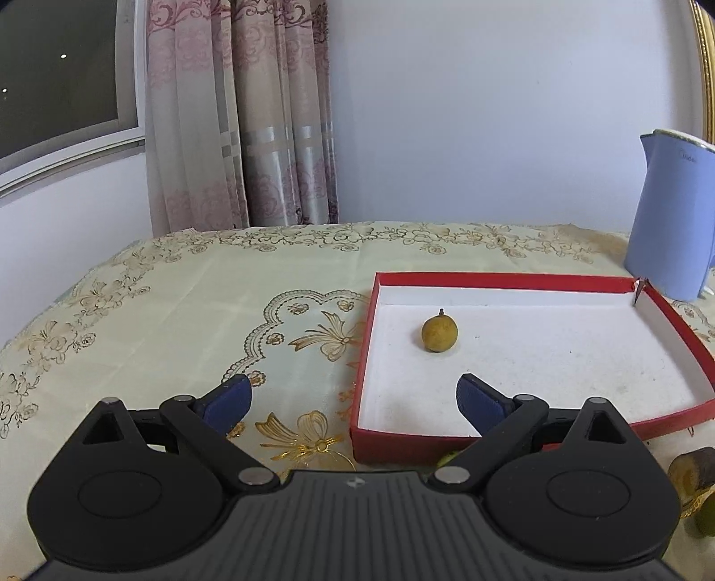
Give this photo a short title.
Gripper over a patterned tablecloth

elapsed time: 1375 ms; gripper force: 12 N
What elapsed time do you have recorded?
1375 ms

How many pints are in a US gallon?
8 pints

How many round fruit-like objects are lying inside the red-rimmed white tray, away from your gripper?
There is one.

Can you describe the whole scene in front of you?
My black gripper is above a table covered with a cream cloth decorated with golden flowers and bows. On the table is a white tray with a red rim holding a small round greenish-brown object, with a tall blue jug-like container at the right. Behind the table are a pale wall, patterned curtains and part of a window.

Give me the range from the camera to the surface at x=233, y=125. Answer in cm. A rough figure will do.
~73 cm

